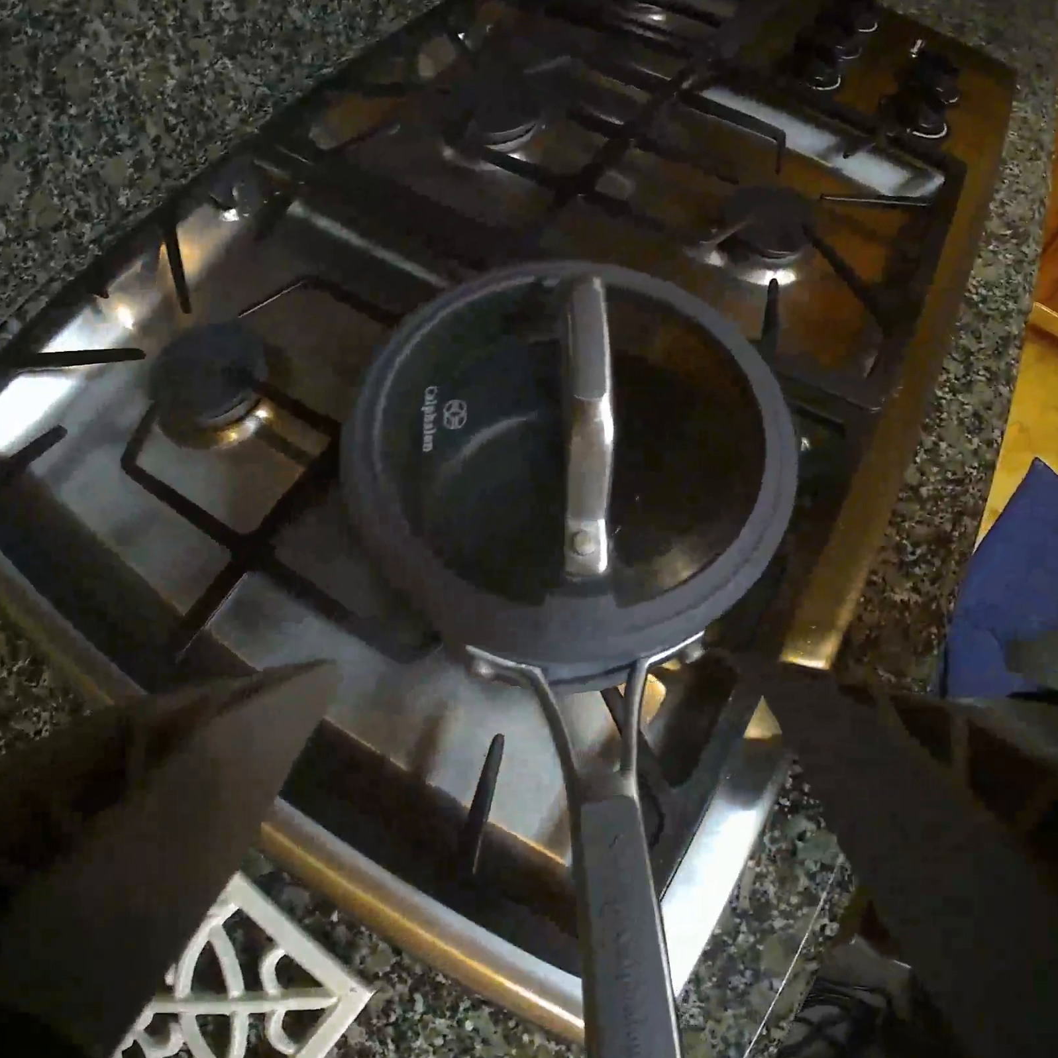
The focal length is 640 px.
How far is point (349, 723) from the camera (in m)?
0.288
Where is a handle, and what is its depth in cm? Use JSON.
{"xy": [587, 381], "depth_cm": 16.6}
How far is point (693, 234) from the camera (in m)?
0.421
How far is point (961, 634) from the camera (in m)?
1.204
